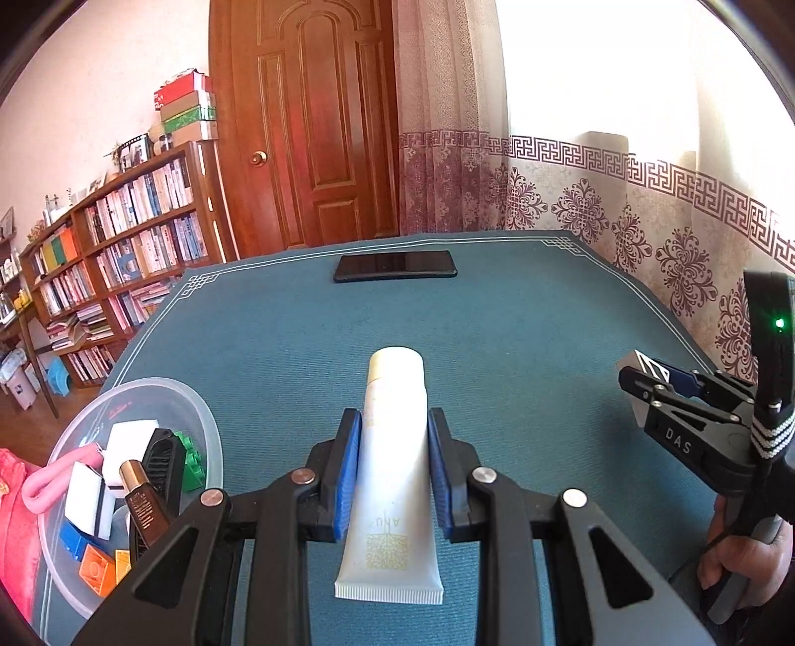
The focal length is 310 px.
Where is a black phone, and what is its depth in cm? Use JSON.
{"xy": [398, 263], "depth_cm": 41.8}
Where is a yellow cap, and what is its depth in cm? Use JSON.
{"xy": [396, 362], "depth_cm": 12.3}
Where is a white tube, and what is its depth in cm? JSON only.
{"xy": [390, 564], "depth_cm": 7.2}
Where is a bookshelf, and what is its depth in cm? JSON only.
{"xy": [189, 232], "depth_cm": 104.2}
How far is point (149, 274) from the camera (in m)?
1.087
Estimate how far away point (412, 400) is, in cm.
11.2
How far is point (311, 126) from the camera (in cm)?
100.5
